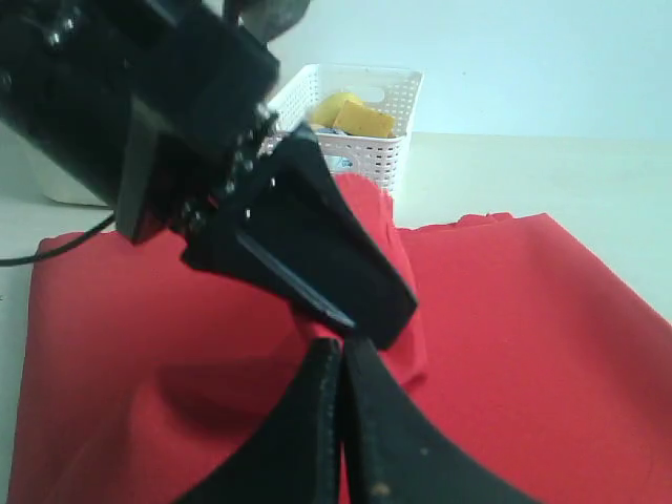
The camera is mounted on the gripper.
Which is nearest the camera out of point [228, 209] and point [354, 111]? point [228, 209]
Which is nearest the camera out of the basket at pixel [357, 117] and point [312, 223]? point [312, 223]
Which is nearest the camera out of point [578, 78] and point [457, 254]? point [457, 254]
